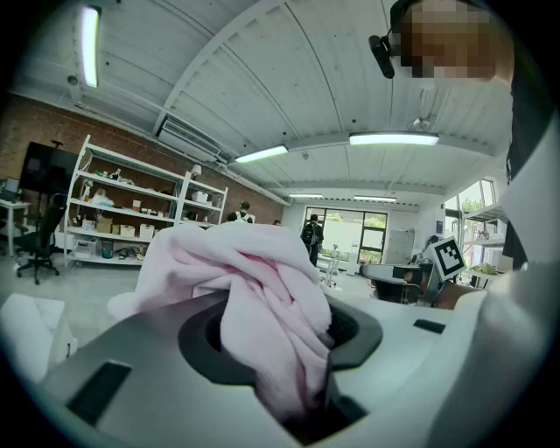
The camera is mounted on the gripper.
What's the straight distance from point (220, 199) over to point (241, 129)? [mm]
1765 millimetres
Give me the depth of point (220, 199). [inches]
129.0 inches
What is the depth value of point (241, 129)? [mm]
2297 millimetres
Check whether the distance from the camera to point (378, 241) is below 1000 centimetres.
yes
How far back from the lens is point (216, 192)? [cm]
335.2 centimetres
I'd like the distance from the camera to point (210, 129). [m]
2.322 metres
